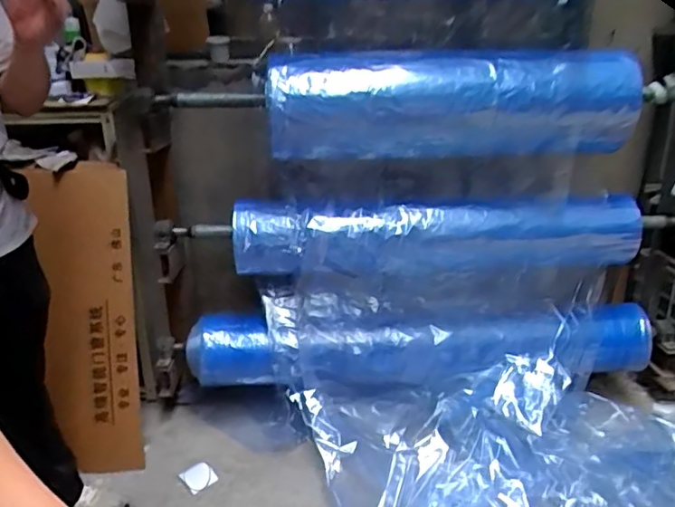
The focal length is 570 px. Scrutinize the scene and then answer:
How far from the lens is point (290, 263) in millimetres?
1653

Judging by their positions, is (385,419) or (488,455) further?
(385,419)

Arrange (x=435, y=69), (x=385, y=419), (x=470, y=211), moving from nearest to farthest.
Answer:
(x=435, y=69) < (x=470, y=211) < (x=385, y=419)

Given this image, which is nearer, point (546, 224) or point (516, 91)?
point (516, 91)

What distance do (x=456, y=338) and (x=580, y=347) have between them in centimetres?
41.9

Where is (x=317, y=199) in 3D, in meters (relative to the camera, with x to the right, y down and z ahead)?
(-0.058, -0.154, 1.613)

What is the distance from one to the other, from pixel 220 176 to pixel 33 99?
662mm

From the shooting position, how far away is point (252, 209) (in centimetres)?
164.9

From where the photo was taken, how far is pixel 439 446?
172.8cm

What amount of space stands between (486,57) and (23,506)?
152.4cm

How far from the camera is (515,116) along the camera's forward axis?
5.147 feet

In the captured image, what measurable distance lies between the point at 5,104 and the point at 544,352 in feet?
5.28

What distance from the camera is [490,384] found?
1816mm

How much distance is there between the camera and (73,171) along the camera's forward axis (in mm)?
1583

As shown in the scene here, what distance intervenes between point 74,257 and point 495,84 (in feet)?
4.10

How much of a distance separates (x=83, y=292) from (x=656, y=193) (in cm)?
197.9

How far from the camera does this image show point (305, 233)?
162.9 centimetres

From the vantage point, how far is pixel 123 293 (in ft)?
5.32

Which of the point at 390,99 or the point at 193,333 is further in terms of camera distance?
the point at 193,333

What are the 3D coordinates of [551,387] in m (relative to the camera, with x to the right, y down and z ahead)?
(0.652, 0.407, 1.723)

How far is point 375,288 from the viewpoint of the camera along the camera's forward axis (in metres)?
1.74

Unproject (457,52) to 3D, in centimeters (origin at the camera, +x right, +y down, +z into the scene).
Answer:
(32.5, -54.5, 153.0)

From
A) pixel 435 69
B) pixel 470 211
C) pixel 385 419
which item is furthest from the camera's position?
pixel 385 419
